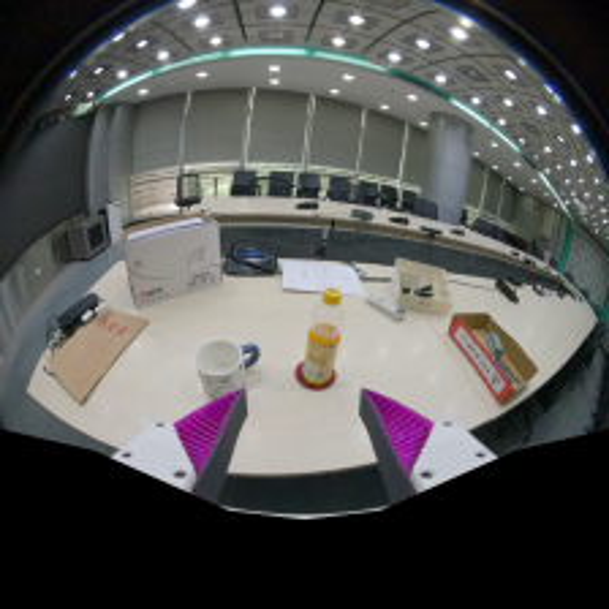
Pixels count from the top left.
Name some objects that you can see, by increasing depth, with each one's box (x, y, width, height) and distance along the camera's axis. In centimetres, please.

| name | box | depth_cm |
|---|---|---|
| yellow drink bottle | [302, 288, 43, 98] | 41.8 |
| white mug | [196, 340, 65, 60] | 48.0 |
| red cardboard box | [449, 313, 89, 89] | 59.0 |
| white cardboard box | [122, 215, 101, 92] | 61.5 |
| white remote control | [367, 294, 38, 27] | 73.3 |
| beige plastic tray | [392, 258, 59, 57] | 81.1 |
| white paper sheet | [283, 261, 81, 35] | 87.4 |
| black office chair | [470, 218, 28, 21] | 317.8 |
| black office chair | [411, 198, 27, 22] | 319.8 |
| black office chair | [231, 171, 27, 25] | 422.9 |
| black office chair | [174, 174, 27, 38] | 424.6 |
| black office chair | [269, 171, 25, 27] | 443.3 |
| black office chair | [326, 177, 25, 24] | 463.8 |
| black office chair | [296, 174, 25, 24] | 482.2 |
| black office chair | [356, 179, 22, 28] | 512.8 |
| black office chair | [381, 185, 19, 24] | 548.8 |
| black office chair | [402, 190, 14, 22] | 567.1 |

